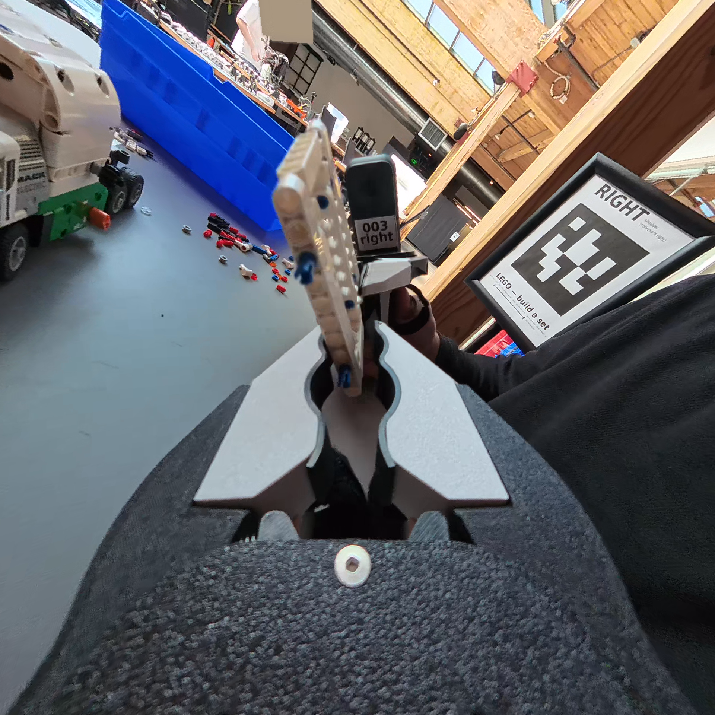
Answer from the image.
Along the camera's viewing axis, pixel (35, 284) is 162 millimeters out.
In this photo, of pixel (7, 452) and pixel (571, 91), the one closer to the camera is pixel (7, 452).
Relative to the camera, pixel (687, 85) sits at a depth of 566 millimeters.
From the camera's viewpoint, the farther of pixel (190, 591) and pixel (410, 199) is pixel (410, 199).
